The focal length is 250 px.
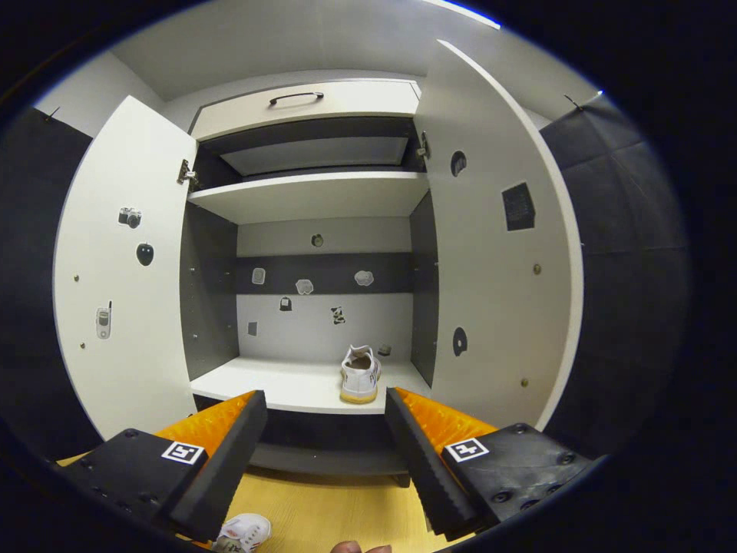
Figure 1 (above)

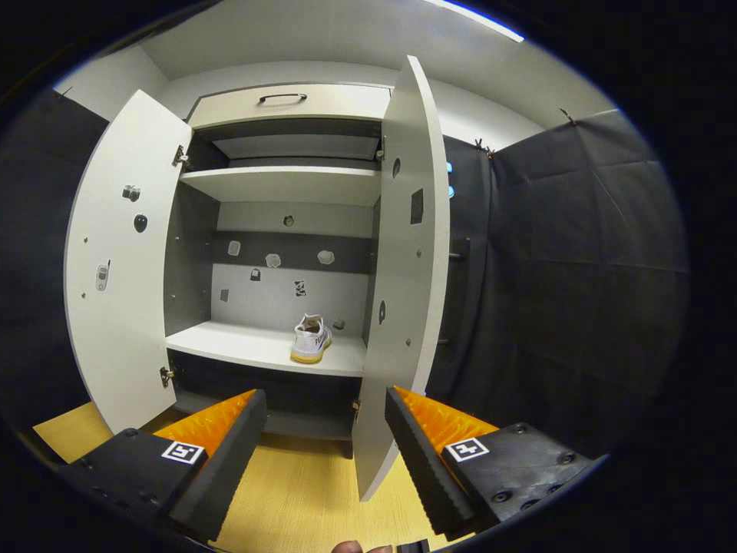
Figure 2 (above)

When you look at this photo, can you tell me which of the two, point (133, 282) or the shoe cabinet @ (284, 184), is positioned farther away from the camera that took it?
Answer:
the shoe cabinet @ (284, 184)
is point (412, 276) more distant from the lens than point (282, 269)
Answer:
nope
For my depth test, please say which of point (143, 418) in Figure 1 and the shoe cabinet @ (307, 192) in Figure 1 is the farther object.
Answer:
the shoe cabinet @ (307, 192) in Figure 1
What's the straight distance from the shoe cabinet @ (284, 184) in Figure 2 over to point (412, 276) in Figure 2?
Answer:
0.447 metres
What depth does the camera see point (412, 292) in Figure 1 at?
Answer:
0.658 metres
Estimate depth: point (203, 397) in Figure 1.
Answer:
0.371 metres
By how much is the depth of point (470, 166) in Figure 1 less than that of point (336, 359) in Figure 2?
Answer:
0.267 metres
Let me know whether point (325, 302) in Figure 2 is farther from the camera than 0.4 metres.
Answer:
yep
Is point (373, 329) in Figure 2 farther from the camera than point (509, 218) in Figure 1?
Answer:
yep
